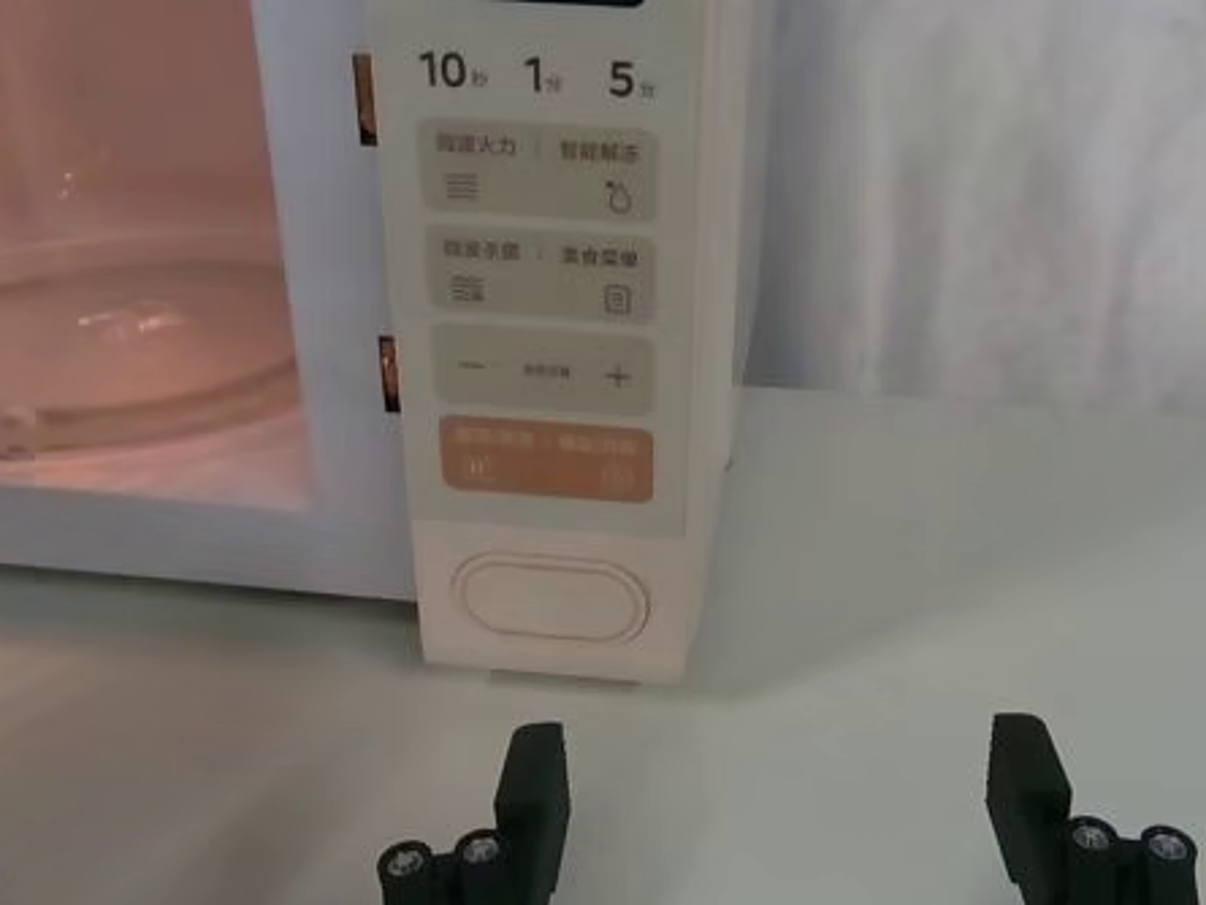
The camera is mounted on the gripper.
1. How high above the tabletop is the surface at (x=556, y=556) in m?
about 0.06 m
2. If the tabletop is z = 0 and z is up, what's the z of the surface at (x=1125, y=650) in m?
about 0.00 m
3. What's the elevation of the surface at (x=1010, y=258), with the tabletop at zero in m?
about 0.05 m
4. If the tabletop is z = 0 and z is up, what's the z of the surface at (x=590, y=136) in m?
about 0.17 m
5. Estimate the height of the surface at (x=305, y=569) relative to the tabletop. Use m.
about 0.03 m
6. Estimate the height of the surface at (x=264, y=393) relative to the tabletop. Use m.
about 0.05 m
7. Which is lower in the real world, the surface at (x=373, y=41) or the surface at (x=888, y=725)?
the surface at (x=888, y=725)
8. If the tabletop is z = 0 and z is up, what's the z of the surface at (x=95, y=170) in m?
about 0.08 m
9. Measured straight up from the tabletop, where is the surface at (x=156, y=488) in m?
about 0.05 m
